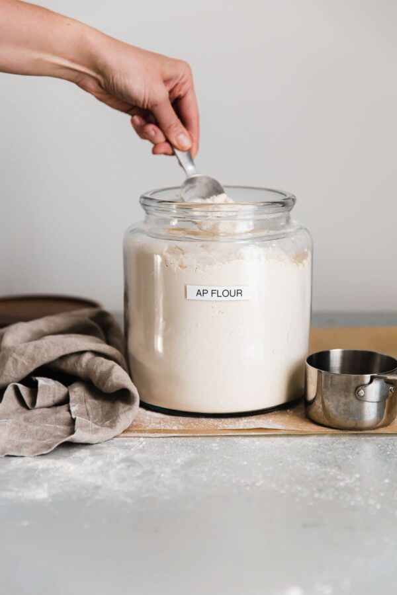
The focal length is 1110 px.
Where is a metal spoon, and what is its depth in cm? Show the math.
Pixel: (196, 180)
Edge pixels: (174, 148), (208, 198)
Apparent size = √((208 − 174)² + (198 − 148)²) = 60 px
Actual size ≈ 6.1 cm
Depth = focal length × actual size / apparent size = 1110 × 6.1 / 60 = 112.8 cm
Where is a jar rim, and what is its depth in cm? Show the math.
Pixel: (249, 206)
Edge pixels: (139, 201), (296, 201)
Apparent size = 296 − 139 = 157 px
Actual size ≈ 14.8 cm
Depth = focal length × actual size / apparent size = 1110 × 14.8 / 157 = 104.6 cm
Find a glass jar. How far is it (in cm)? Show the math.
Pixel: (217, 301)
Edge pixels: (213, 414), (227, 186)
Apparent size = √((227 − 213)² + (414 − 186)²) = 228 px
Actual size ≈ 21.4 cm
Depth = focal length × actual size / apparent size = 1110 × 21.4 / 228 = 104.2 cm
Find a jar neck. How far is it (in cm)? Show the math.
Pixel: (218, 225)
Edge pixels: (144, 225), (294, 225)
Apparent size = 294 − 144 = 150 px
Actual size ≈ 14.0 cm
Depth = focal length × actual size / apparent size = 1110 × 14.0 / 150 = 103.6 cm
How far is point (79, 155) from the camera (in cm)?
149.8
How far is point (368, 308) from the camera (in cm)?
155.1
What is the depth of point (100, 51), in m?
1.119
